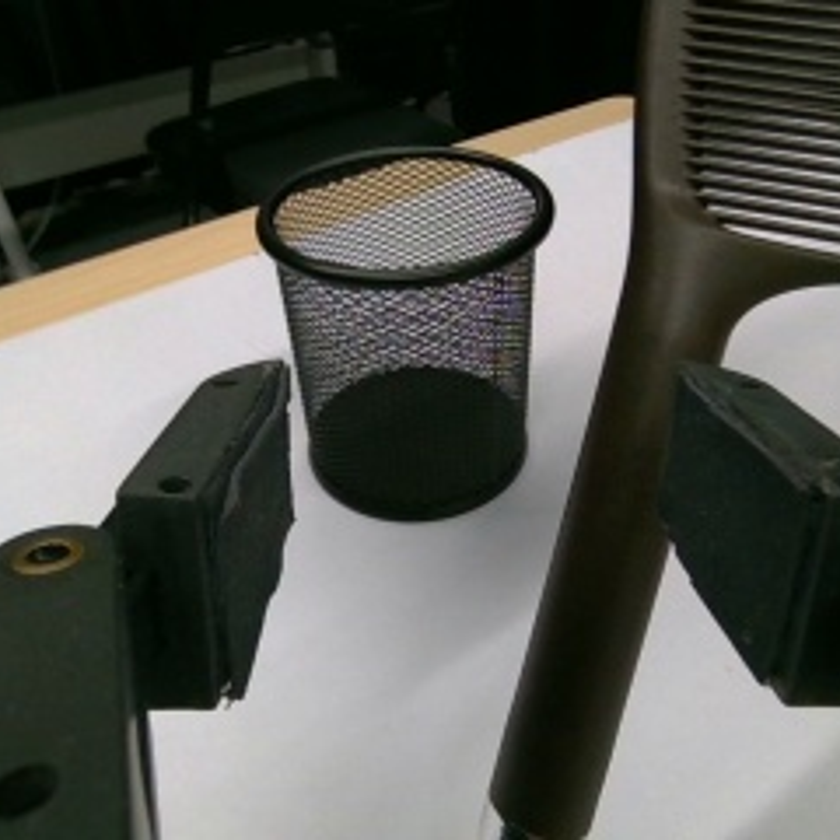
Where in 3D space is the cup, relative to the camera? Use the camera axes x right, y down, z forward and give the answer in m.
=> -0.011, -0.069, 0.278
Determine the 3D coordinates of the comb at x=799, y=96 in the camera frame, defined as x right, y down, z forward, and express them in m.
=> 0.060, -0.053, 0.123
